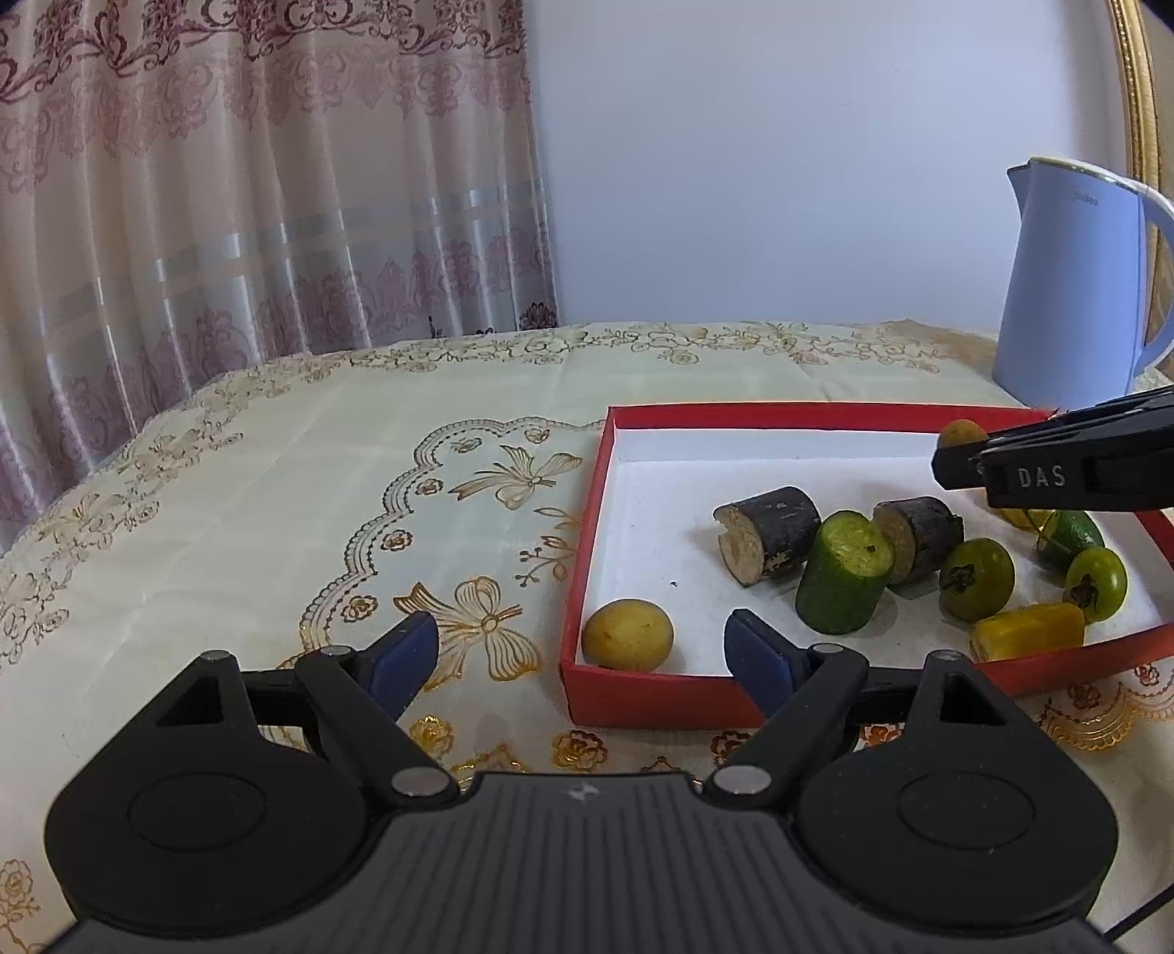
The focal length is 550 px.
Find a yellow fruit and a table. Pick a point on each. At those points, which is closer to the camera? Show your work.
Yellow fruit: pixel (628, 635), depth: about 17.9 cm
Table: pixel (293, 470), depth: about 35.9 cm
Compare the depths: 17.9 < 35.9
Closer to the camera: yellow fruit
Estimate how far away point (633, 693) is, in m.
0.160
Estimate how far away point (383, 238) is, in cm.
87.7
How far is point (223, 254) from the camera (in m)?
0.645
